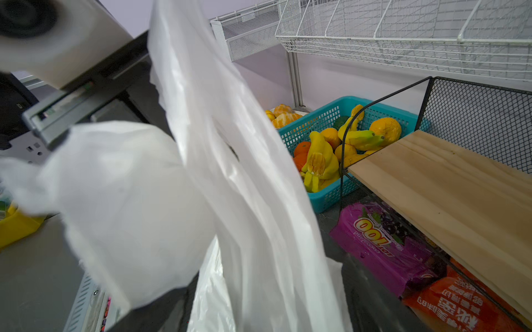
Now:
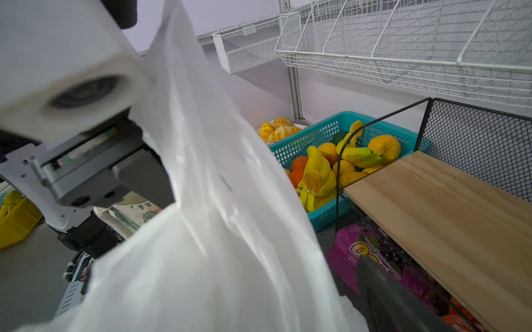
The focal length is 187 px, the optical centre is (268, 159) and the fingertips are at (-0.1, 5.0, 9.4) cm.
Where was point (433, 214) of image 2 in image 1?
[433, 187]
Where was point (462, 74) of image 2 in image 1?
[462, 51]
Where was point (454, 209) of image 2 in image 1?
[453, 181]
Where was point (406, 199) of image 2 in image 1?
[408, 174]
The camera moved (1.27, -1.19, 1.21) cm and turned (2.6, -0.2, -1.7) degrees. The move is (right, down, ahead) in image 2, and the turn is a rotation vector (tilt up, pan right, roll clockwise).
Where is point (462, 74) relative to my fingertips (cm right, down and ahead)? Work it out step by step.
Same point in image 1: (462, 51)
Lens distortion: small
Corrected for the turn = (462, 51) rotated by (-2.6, 0.2, 1.7) degrees = (462, 67)
Disparity in y = 67 - 74 = -7 px, too small to triangulate
Depth ≈ 19.8 cm
Right of the camera ≈ 20.6 cm
Down from the camera ≈ -8.6 cm
From the fingertips = (right, down, depth) - fingertips = (20.6, -8.6, 19.8) - (-0.1, 5.0, 9.4) = (20.7, -13.6, 10.4) cm
Would the fingertips close on that exact spot? no
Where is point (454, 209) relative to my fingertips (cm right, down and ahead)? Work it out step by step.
Same point in image 1: (453, 181)
Lens distortion: small, but non-square pixels can throw off triangulation
Depth ≈ 22.2 cm
Right of the camera ≈ 22.1 cm
Down from the camera ≈ 5.5 cm
From the fingertips = (right, down, depth) - fingertips = (22.1, 5.5, 22.2) - (-0.1, 5.0, 9.4) = (22.2, 0.5, 12.8) cm
Would the fingertips close on that exact spot? no
